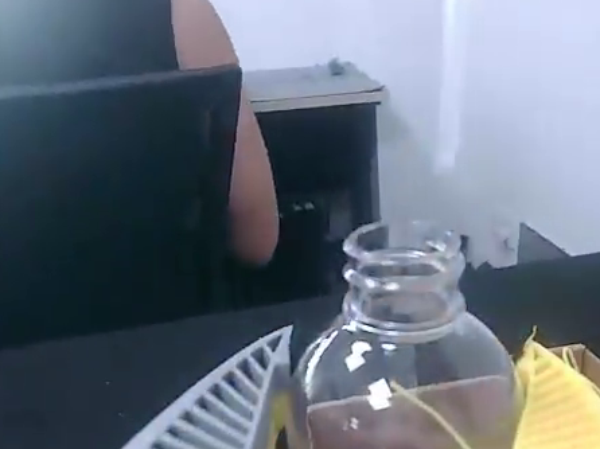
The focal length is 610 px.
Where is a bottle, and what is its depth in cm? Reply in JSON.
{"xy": [406, 381], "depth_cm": 10.5}
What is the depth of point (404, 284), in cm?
10.6
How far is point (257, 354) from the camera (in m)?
0.117
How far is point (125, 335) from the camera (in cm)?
45.5
